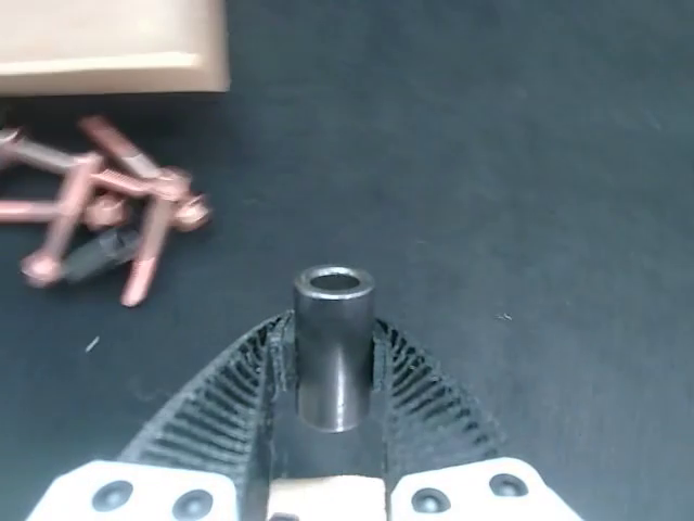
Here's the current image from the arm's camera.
Q: What's the range from the camera to the point at (472, 149)?
A: 26.6 centimeters
Q: How distant is the point at (575, 163) from the point at (426, 190)?
A: 8.0 centimeters
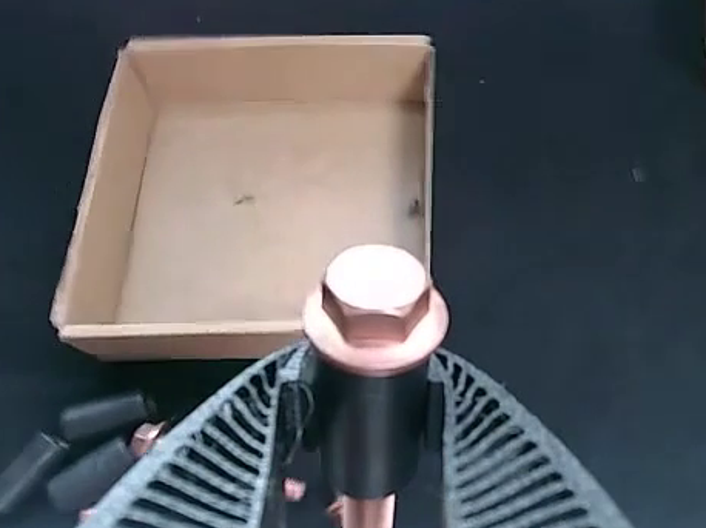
Q: What's the range from the camera to the point at (369, 59)?
A: 36.7 centimeters
Q: How distant is the point at (369, 59) from the point at (71, 331)?
A: 19.7 centimeters
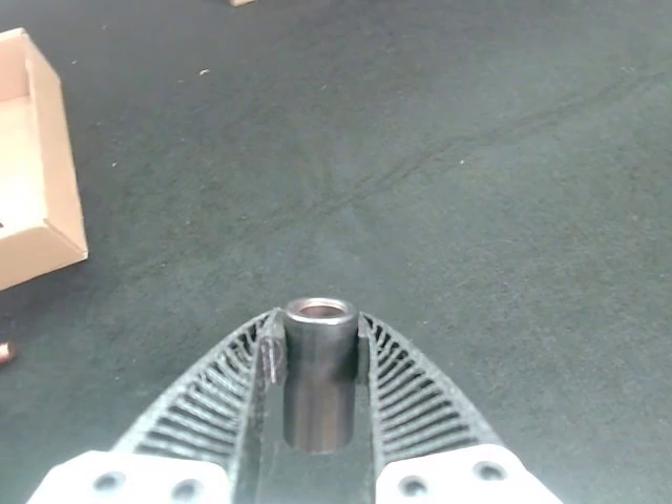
Q: What's the range from the camera to the point at (276, 357)?
A: 11.7 centimeters
Q: How distant is the point at (276, 357) from the point at (223, 320)?
A: 14.2 centimeters
